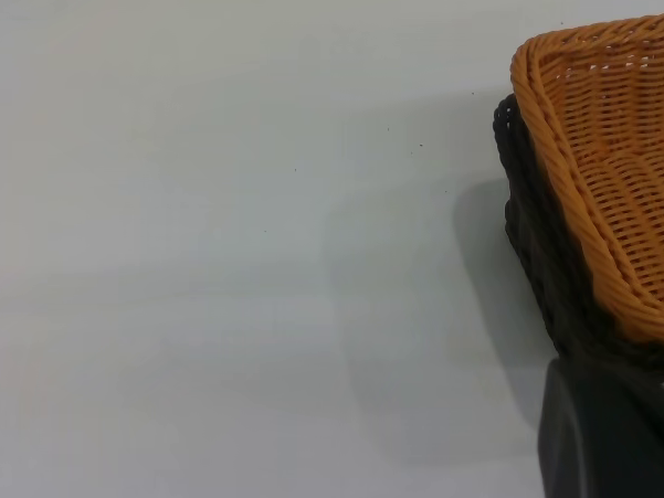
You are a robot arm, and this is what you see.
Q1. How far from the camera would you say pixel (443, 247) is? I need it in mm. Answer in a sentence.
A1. Pixel (443, 247) is at a depth of 486 mm.

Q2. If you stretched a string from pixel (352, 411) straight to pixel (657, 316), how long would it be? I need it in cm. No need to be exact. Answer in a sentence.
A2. Pixel (352, 411) and pixel (657, 316) sit about 19 cm from each other.

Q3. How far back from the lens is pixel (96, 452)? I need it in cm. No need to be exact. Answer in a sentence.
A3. Pixel (96, 452) has a depth from the camera of 41 cm.

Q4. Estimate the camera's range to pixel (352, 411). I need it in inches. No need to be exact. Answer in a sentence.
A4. In this image, the depth of pixel (352, 411) is roughly 17 in.

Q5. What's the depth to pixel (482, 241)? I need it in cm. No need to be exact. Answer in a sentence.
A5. The distance between the lens and pixel (482, 241) is 49 cm.

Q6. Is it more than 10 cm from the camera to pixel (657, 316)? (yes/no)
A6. yes

